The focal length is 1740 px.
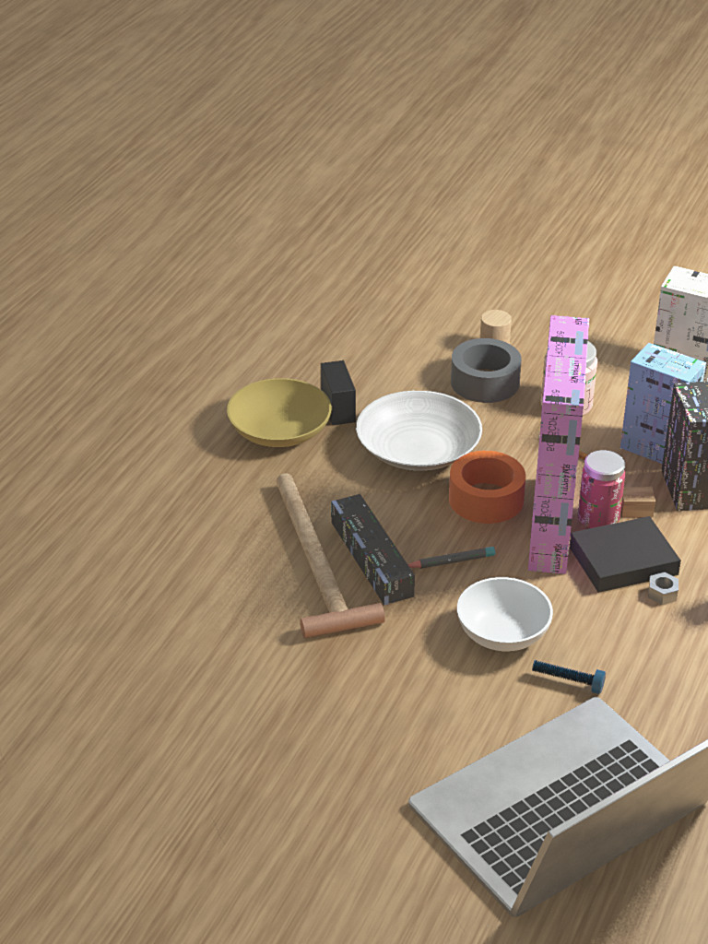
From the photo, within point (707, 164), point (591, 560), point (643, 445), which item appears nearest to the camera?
point (591, 560)

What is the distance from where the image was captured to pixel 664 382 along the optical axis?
8.249 feet

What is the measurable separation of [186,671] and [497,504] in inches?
20.42

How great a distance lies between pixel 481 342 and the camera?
9.073 ft

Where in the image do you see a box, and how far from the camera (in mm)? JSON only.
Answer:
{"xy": [338, 392], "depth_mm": 2634}

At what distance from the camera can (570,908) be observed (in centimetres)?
195.7

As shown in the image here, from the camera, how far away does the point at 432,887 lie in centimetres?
198.0

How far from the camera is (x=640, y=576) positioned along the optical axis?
7.801ft

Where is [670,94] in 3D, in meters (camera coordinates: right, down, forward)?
(0.651, -0.776, 3.567)

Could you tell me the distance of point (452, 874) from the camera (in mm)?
1994

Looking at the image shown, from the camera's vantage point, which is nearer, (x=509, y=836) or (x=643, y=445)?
(x=509, y=836)

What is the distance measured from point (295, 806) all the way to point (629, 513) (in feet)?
2.341

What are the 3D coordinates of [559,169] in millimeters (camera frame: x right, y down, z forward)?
(392, -579, 3316)

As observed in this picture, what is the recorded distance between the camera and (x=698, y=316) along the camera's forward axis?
2.676 metres

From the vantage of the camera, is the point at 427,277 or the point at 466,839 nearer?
the point at 466,839

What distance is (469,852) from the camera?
2.004 metres

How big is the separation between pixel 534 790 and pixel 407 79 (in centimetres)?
195.4

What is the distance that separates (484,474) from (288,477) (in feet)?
0.947
